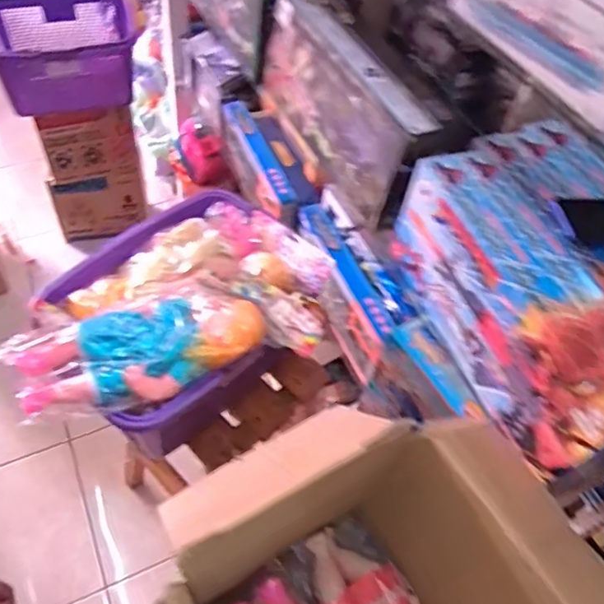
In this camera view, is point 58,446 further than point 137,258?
Yes

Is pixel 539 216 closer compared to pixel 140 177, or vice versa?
pixel 539 216

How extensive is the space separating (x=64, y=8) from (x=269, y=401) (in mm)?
1195

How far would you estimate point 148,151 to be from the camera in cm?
195.6

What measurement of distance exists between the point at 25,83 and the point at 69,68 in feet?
0.419

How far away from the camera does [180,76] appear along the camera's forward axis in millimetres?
1593

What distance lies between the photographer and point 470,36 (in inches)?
41.45

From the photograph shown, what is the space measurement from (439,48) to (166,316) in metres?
0.794

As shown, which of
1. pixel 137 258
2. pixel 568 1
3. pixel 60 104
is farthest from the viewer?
pixel 60 104

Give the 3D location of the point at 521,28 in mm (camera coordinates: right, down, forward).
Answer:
(212, -267, 550)

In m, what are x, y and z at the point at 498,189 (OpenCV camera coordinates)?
(0.254, -0.148, 0.749)

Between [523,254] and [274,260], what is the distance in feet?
1.150

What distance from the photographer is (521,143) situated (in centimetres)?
83.4

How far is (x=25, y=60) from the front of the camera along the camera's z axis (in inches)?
51.28

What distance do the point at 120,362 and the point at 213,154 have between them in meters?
1.034

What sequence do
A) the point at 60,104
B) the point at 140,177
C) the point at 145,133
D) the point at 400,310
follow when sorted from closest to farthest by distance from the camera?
the point at 400,310 → the point at 60,104 → the point at 140,177 → the point at 145,133

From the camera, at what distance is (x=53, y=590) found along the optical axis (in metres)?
1.403

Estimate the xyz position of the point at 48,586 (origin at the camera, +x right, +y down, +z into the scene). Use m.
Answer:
(-0.624, 0.695, 1.405)

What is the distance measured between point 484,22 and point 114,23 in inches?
50.44

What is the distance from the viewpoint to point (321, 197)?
46.54 inches

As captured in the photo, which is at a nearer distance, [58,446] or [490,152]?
[490,152]

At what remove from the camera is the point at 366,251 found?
1.098 metres

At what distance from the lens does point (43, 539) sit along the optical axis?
4.761ft
